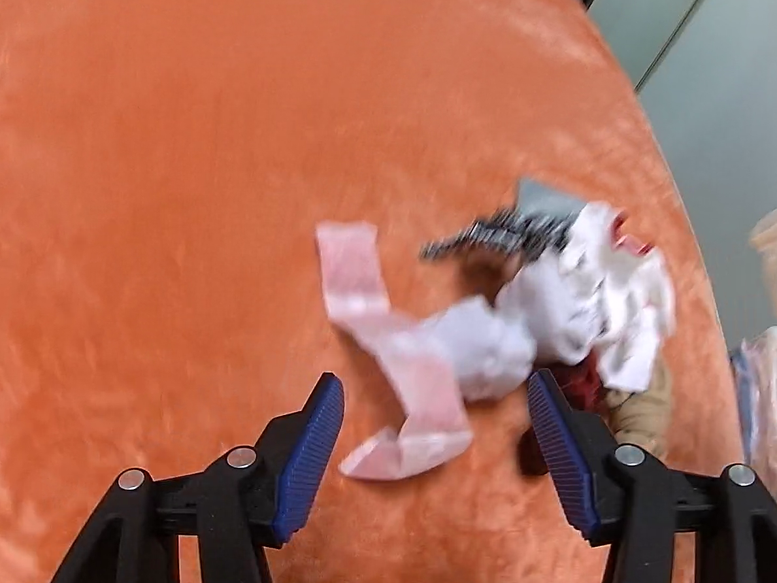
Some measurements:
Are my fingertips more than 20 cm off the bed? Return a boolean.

false

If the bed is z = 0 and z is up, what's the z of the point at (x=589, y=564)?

about 0.0 cm

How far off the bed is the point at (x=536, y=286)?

about 5.3 cm

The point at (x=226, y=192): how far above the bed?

about 0.0 cm

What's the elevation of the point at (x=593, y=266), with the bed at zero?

about 4.1 cm

